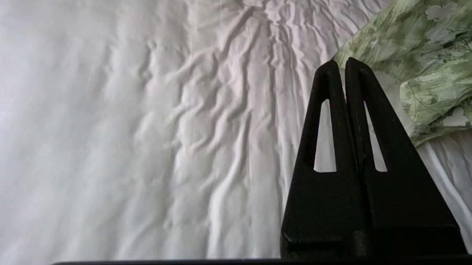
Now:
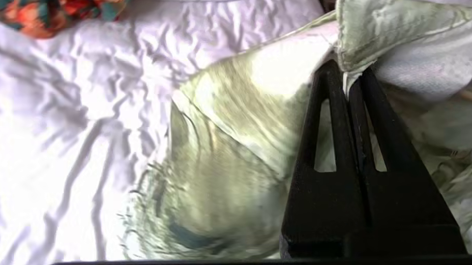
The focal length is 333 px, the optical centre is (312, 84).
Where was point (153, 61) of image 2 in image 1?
out of view
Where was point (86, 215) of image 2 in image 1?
[238, 64]
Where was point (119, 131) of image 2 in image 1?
[264, 19]
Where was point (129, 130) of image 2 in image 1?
[270, 20]
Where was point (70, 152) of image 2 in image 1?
[232, 19]
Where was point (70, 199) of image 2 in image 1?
[229, 50]
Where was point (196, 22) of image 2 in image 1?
out of view
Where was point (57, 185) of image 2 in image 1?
[222, 38]
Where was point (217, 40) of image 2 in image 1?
out of view
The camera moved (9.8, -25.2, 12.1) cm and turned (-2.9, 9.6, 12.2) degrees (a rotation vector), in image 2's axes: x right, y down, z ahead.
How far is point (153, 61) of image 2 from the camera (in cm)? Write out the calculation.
Match in image 1: out of view, so can't triangulate
Estimated depth ≈ 76.4 cm
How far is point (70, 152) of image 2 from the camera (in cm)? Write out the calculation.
Match in image 1: (232, 19)
Lens distortion: small
Corrected for the turn = (232, 19) rotated by (2.9, -9.6, -12.2) degrees = (154, 23)
Disparity in y = 23 − 152 = -129 px
Pixels from centre = 23 − 84 = -61 px
Depth = (focal length × move down − pixels from centre × move ahead) ÷ disparity = (333 × (-25.2) − (-61) × 12.1) ÷ (-129) = (-8391.6 − (-738.1)) ÷ (-129) = -7653.5 ÷ (-129) = 59.3 cm
